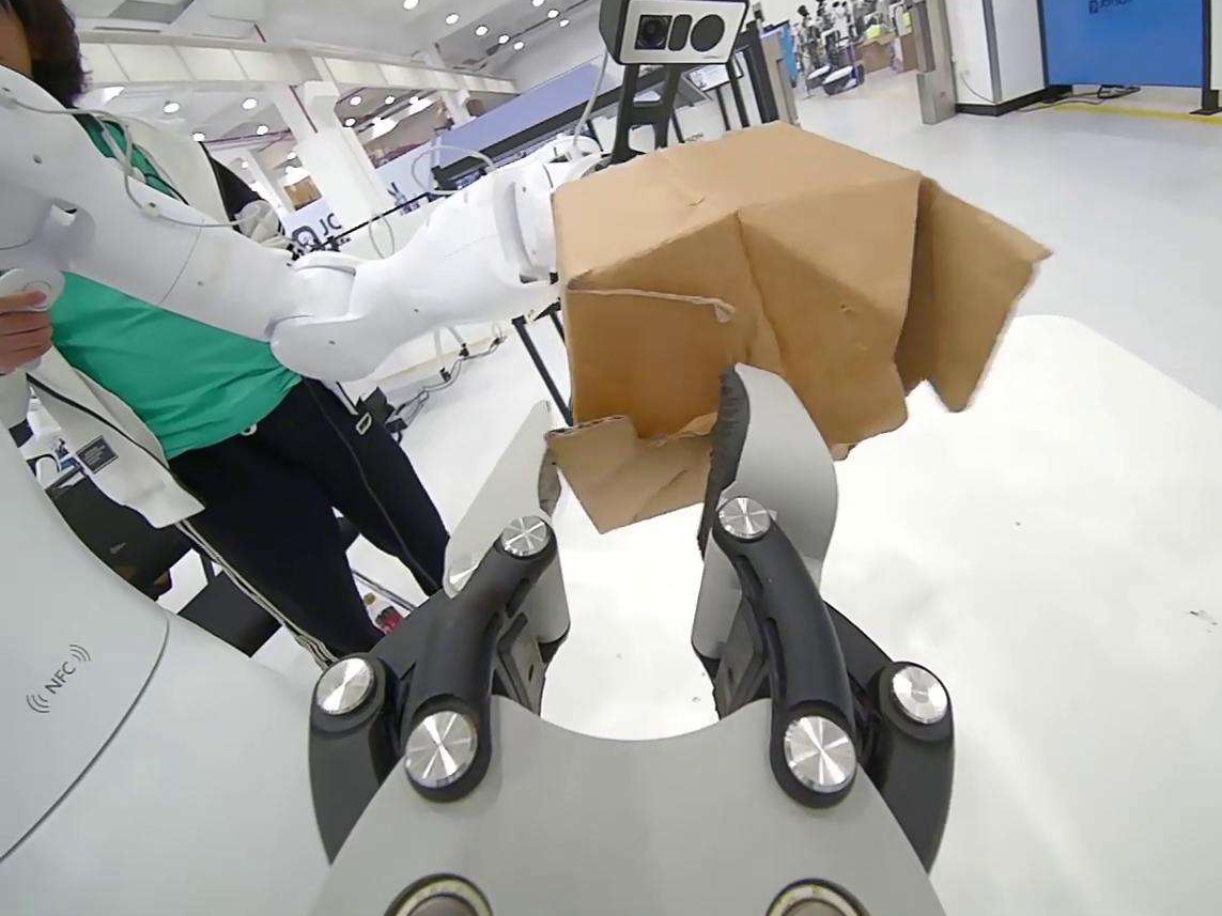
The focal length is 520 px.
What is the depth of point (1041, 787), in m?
0.240
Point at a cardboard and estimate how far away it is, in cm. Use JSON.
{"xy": [776, 247], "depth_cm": 12.4}
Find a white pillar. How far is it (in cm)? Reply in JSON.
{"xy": [344, 176], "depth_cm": 474.5}
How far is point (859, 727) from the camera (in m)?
0.067
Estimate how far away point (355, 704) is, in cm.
7.0
